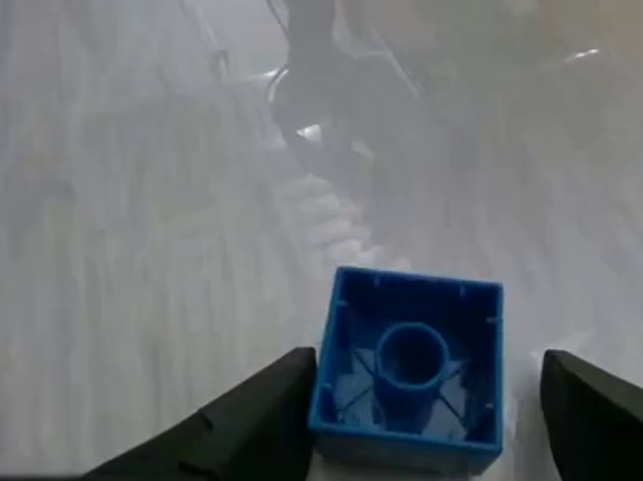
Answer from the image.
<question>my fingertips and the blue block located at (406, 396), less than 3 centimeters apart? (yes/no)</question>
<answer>yes</answer>
